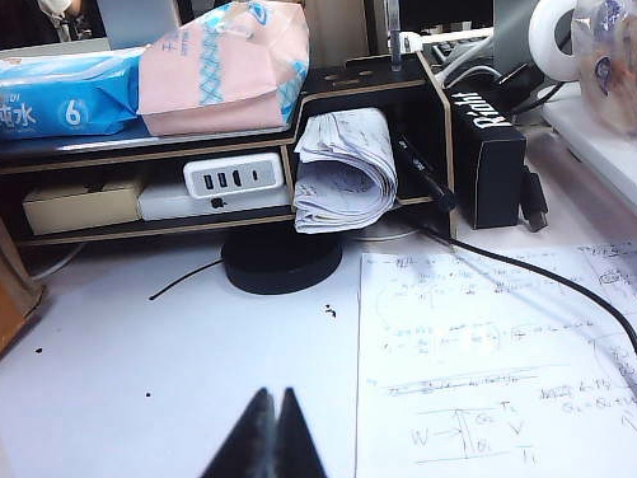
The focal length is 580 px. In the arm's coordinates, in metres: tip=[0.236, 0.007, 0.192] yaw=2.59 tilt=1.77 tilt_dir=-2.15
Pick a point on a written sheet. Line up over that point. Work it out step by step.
Written sheet: at (518, 376)
Where the gripper would land: below the image
Offset right in the image: about 0.093 m
Offset up in the image: about 0.204 m
Image right, in the arm's axes = (cos(yaw), sin(yaw)) = (cos(2.59), sin(2.59)) = (-0.852, 0.524)
Image up, in the arm's axes = (-sin(yaw), cos(yaw)) = (-0.524, -0.852)
Move = offset right * image right + offset up * image up = 0.093 * (-0.852, 0.524) + 0.204 * (-0.524, -0.852) = (-0.186, -0.125) m
Target = tip + move = (0.236, 0.007) + (-0.186, -0.125) = (0.050, -0.118) m
Distance to move = sqrt((-0.186)^2 + (-0.125)^2) = 0.224 m
Lined up to begin with (within 0.02 m)? 0.224 >= 0.02, so no
